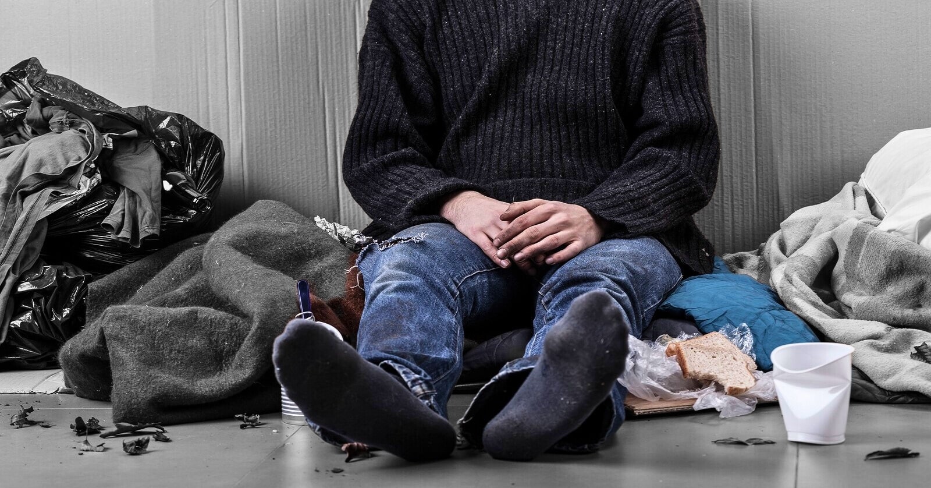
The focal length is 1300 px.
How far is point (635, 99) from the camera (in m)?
2.389
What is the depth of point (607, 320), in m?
1.601
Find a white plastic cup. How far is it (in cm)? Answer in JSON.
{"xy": [287, 402], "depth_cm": 204.9}
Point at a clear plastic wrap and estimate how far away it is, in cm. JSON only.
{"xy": [675, 385], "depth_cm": 208.8}
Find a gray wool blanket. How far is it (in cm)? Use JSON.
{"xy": [208, 318], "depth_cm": 215.1}
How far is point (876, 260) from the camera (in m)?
2.220
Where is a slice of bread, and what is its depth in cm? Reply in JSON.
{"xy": [714, 361], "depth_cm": 205.5}
